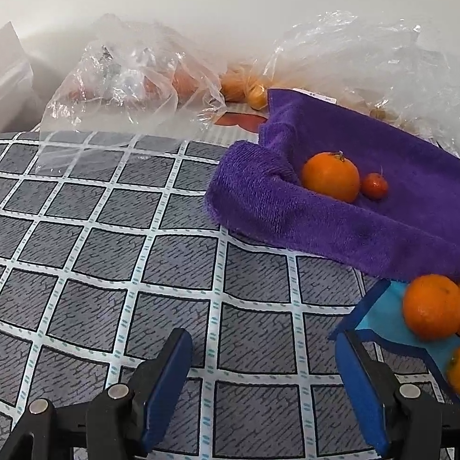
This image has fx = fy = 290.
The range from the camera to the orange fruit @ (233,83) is 32.2 cm.
